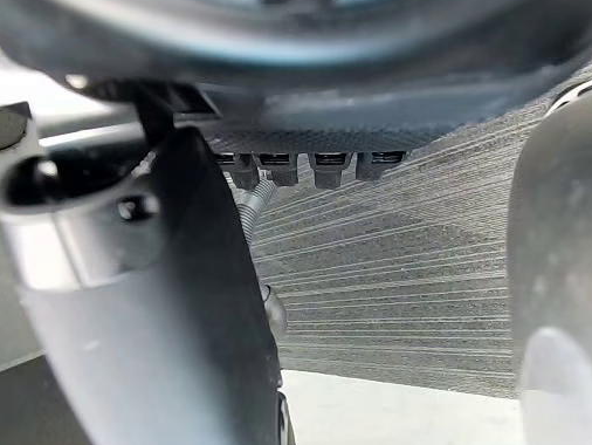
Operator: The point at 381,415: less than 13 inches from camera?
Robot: No.
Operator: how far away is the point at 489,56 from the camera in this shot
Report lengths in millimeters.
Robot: 57 millimeters.
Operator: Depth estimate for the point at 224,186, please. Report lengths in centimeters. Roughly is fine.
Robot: 7 centimeters.
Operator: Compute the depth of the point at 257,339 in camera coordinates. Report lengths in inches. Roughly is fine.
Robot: 3 inches.
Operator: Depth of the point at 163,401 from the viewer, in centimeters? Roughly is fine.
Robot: 5 centimeters.
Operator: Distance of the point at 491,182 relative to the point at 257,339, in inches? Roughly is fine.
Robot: 24 inches.
